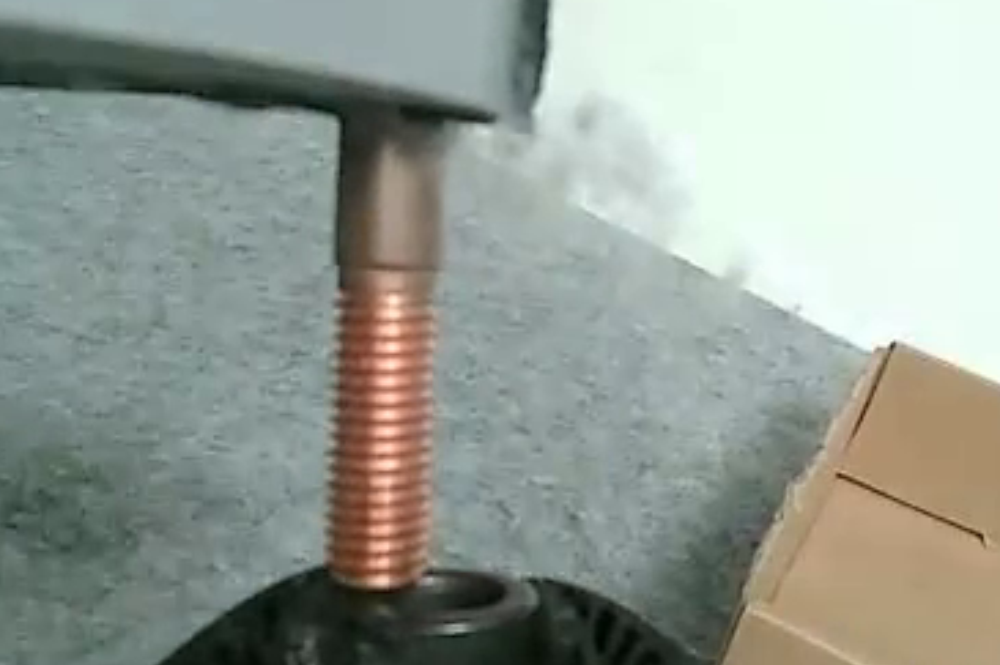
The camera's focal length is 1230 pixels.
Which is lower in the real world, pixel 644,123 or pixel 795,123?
The one that's lower is pixel 644,123.

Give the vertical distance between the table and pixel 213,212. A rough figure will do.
Pixel 213,212 is 0 inches above the table.

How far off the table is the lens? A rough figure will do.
The camera is 8 inches above the table.

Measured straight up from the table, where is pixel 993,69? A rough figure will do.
Measured up from the table, pixel 993,69 is at 5 inches.

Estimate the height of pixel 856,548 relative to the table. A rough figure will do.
Measured up from the table, pixel 856,548 is at 0 inches.

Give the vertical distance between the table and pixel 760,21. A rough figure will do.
Measured up from the table, pixel 760,21 is at 4 inches.

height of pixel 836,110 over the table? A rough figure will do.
Pixel 836,110 is 3 inches above the table.

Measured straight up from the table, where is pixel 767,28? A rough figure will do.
Relative to the table, the height of pixel 767,28 is 4 inches.

